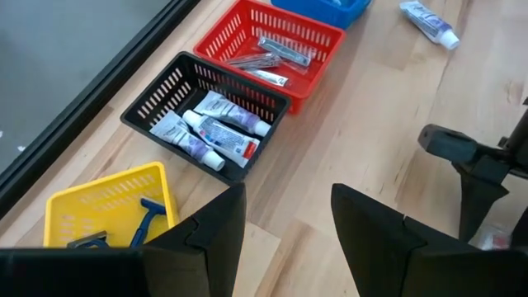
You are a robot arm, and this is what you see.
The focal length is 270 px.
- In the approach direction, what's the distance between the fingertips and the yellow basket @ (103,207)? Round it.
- The yellow basket @ (103,207) is 14 cm ahead.
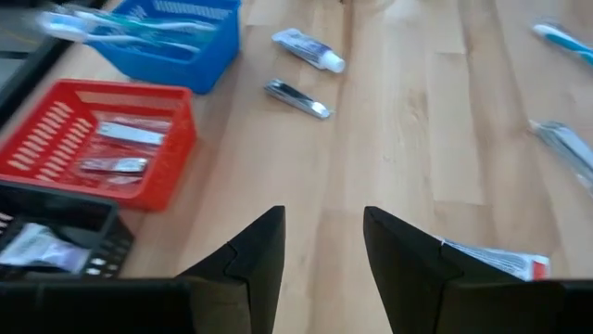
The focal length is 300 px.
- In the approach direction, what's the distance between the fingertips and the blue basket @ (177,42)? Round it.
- The blue basket @ (177,42) is 30 cm ahead.
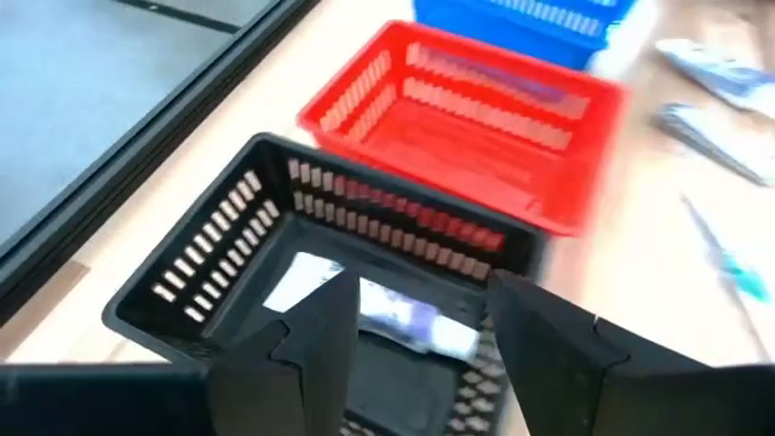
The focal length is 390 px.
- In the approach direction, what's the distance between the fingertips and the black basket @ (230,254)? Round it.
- The black basket @ (230,254) is 9 cm ahead.
